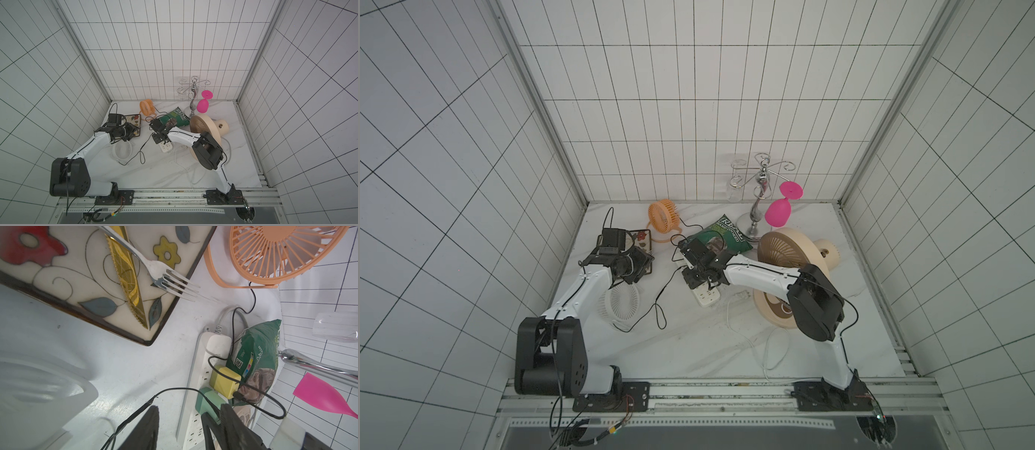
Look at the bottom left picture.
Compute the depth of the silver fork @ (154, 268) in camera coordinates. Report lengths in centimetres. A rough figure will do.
14

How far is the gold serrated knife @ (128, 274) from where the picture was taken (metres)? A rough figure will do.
0.12

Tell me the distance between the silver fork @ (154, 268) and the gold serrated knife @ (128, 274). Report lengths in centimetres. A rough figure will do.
3

